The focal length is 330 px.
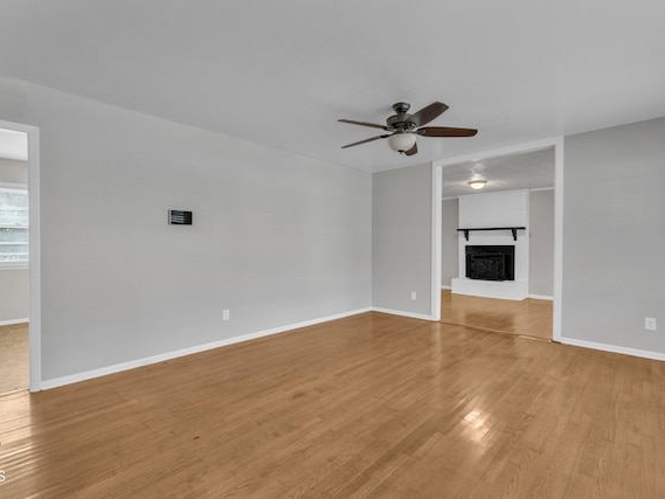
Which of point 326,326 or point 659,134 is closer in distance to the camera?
point 659,134

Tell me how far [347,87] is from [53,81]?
90.6 inches

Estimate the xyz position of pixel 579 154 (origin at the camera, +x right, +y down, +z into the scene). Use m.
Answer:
(2.83, -1.08, 3.71)

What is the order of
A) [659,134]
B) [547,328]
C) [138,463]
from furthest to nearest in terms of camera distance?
[547,328]
[659,134]
[138,463]

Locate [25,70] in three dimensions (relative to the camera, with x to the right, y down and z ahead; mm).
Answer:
(-2253, -1313, 2491)

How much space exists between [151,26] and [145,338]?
8.74 feet

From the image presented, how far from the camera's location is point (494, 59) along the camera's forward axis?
2.26 meters

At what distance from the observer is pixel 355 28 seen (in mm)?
1952

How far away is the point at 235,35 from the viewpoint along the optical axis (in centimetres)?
204

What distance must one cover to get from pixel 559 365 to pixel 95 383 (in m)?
4.21

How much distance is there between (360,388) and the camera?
270 cm

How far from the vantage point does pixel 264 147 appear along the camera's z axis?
4.25 m

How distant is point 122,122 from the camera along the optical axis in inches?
124

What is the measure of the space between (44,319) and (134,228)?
1007 millimetres

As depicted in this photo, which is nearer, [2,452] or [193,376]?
[2,452]

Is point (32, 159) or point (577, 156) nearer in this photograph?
point (32, 159)

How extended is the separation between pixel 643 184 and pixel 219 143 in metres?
4.57

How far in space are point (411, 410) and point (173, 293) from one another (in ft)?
8.47

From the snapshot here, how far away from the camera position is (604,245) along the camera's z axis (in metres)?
3.56

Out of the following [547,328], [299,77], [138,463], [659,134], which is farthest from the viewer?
[547,328]

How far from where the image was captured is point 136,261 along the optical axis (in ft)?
10.6

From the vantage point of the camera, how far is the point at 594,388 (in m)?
2.63

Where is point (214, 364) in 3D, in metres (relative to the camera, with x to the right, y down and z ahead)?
(-1.16, 1.13, 3.30)
